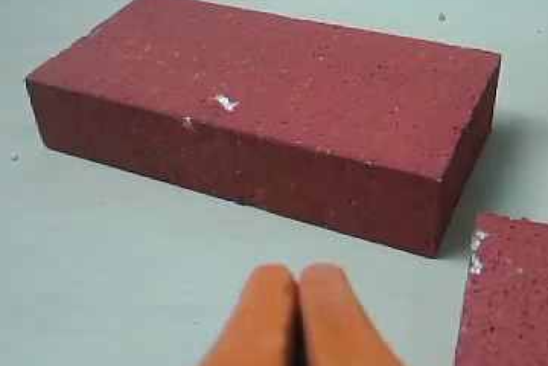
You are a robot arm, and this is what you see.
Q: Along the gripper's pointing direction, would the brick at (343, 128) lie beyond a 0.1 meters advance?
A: yes
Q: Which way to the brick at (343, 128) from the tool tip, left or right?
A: right
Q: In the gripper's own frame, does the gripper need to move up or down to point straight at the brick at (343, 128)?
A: down
